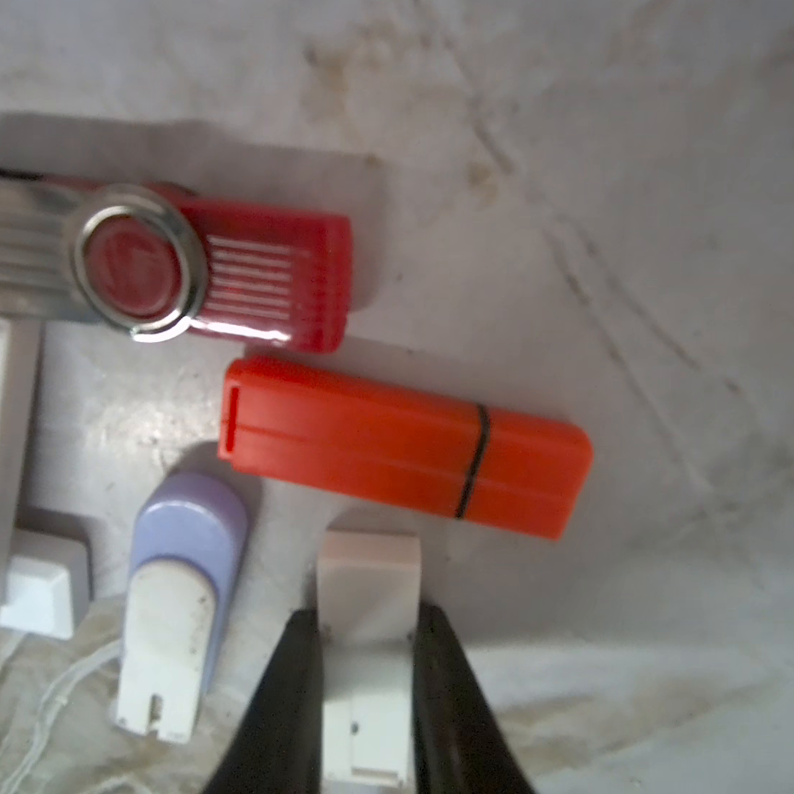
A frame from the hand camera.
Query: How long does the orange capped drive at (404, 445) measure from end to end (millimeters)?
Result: End to end, the orange capped drive at (404, 445) spans about 55 mm.
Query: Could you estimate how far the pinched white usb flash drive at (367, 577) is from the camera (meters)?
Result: From the lens, the pinched white usb flash drive at (367, 577) is about 0.084 m away.
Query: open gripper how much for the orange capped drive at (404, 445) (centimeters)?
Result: Edge to edge, the orange capped drive at (404, 445) spans 1.7 cm.
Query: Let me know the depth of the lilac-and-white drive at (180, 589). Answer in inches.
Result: Looking through the camera, the lilac-and-white drive at (180, 589) is about 3.3 in away.
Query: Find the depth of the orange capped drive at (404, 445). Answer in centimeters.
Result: Along the camera's viewing axis, the orange capped drive at (404, 445) is 7.2 cm out.
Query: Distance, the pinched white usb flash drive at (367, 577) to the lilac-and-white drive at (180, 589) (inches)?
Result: Measured in 3D, the distance from the pinched white usb flash drive at (367, 577) to the lilac-and-white drive at (180, 589) is 1.3 in.
